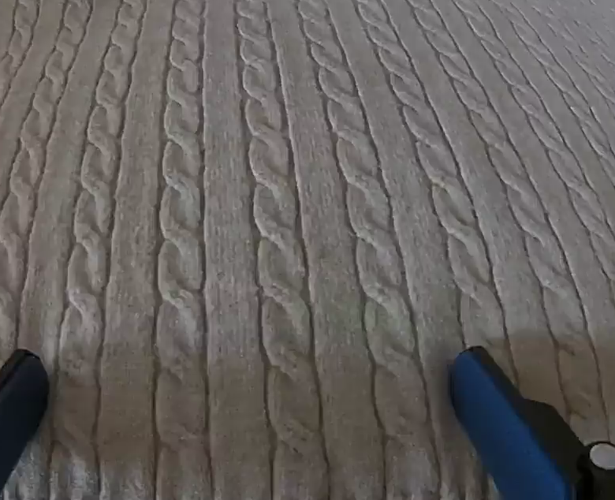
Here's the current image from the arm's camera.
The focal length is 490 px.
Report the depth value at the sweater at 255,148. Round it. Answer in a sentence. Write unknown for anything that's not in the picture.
From where the picture was taken, the sweater at 255,148 is about 15 cm away.
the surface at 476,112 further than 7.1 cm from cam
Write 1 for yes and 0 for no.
1
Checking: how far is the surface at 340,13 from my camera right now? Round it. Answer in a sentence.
As far as I can tell, the surface at 340,13 is 20 cm from the camera.
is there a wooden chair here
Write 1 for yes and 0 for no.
0
